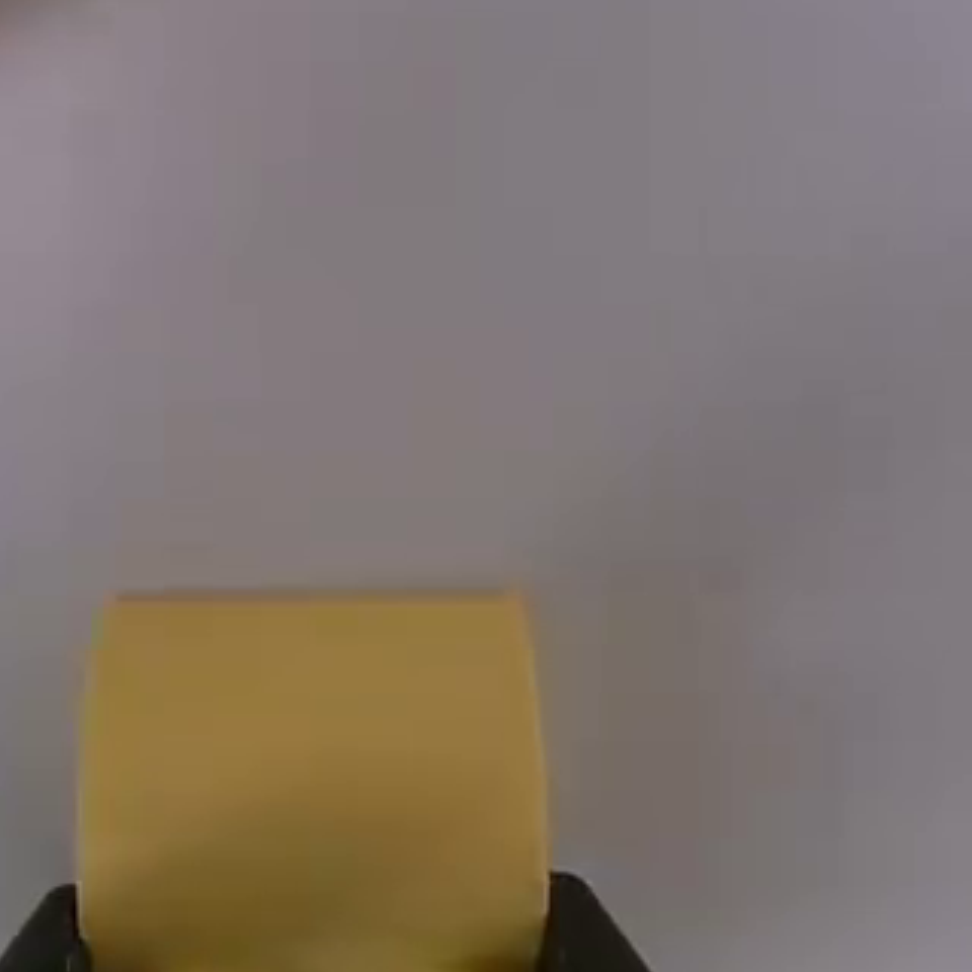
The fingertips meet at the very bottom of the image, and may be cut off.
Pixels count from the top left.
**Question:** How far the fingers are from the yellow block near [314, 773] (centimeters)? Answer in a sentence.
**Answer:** From the fingertips, the distance to the yellow block near [314, 773] comes to 2.3cm.

